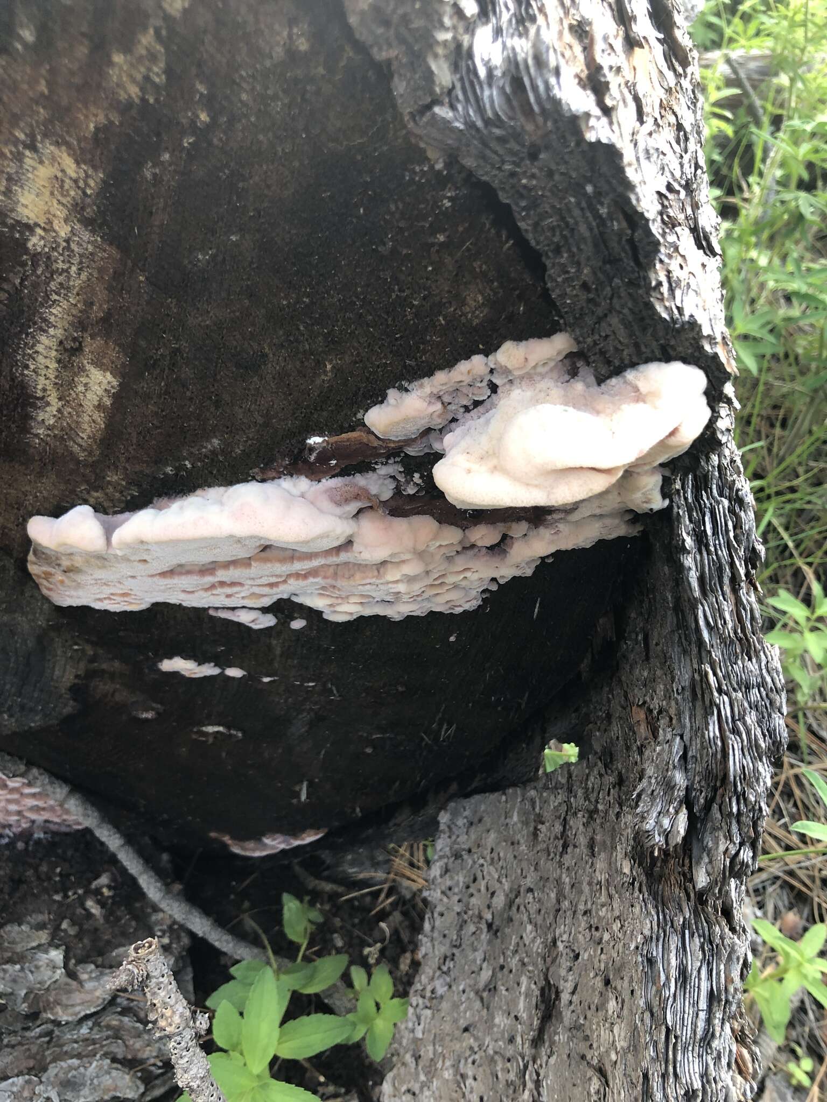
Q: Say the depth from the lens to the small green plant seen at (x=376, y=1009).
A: The camera is 17.0 inches from the small green plant seen at (x=376, y=1009).
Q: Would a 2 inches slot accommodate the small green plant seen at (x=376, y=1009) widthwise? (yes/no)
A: Yes
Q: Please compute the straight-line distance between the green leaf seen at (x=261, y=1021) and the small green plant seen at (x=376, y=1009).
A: Best guess: 4.2 inches.
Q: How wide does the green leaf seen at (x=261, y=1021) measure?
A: Best guess: 0.5 inches.
